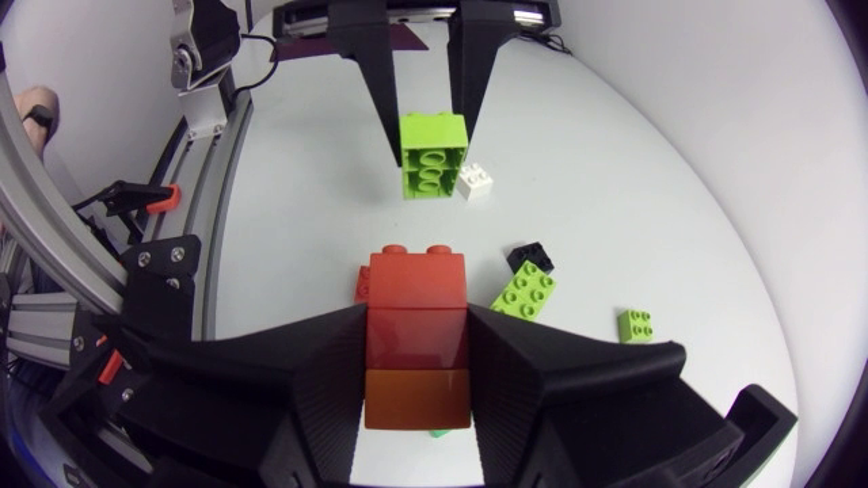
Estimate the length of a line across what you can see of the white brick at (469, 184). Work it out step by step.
Physical size: about 3.9 cm
Opposite edges: (460, 194), (485, 169)
Size in the image = sqrt((485 - 460)^2 + (194 - 169)^2) = 35 px
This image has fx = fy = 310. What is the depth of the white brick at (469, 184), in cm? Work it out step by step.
Distance = focal length * physical size / size in the image = 310 * 3.9 / 35 = 34.5 cm
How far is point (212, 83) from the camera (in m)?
0.269
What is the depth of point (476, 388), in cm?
7.9
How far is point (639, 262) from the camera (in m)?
0.307
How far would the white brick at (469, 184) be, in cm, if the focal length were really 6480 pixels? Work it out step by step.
Distance = focal length * physical size / size in the image = 6480 * 3.9 / 35 = 722.1 cm
